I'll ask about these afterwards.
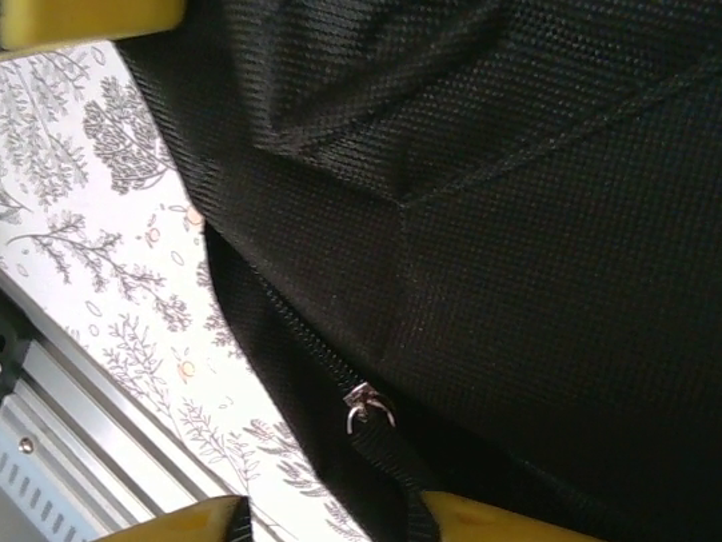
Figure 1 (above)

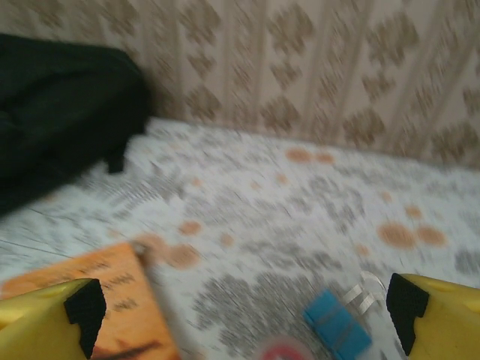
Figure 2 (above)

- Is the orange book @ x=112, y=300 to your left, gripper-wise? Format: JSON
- {"estimate": true}
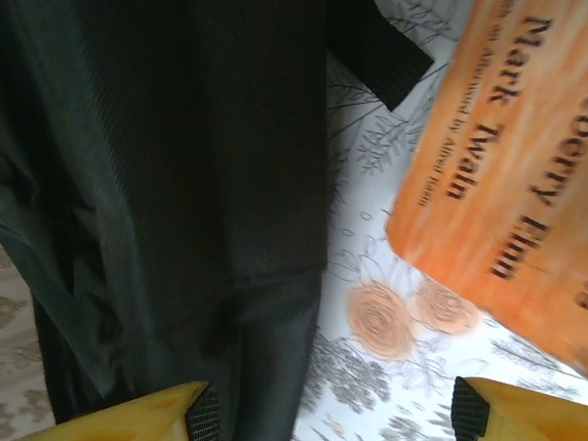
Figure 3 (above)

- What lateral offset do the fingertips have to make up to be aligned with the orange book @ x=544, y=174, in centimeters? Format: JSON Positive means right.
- {"right_cm": 5.8}
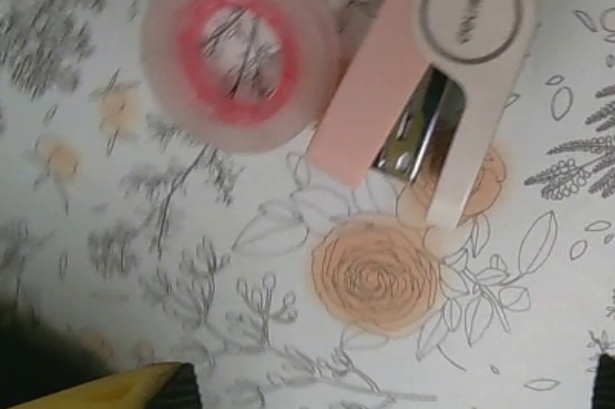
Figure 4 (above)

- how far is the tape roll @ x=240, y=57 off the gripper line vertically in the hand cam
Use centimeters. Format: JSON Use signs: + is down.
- {"down_cm": -2.8}
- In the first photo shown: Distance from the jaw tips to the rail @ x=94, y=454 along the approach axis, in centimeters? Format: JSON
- {"estimate_cm": 16.2}
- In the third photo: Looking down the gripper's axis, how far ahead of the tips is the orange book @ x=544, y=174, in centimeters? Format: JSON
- {"estimate_cm": 3.9}
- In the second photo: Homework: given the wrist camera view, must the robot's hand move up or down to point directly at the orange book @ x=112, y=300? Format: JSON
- {"estimate": "down"}
